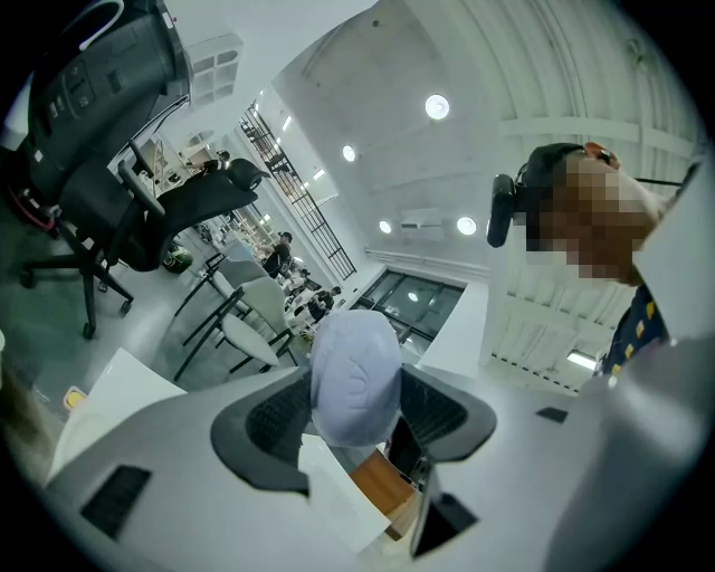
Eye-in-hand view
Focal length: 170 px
Input: Where in the image can you see the soap? (Use "null" if it's out of view.)
Output: (354, 374)
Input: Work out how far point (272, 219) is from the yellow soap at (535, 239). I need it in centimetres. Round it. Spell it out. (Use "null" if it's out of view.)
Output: null
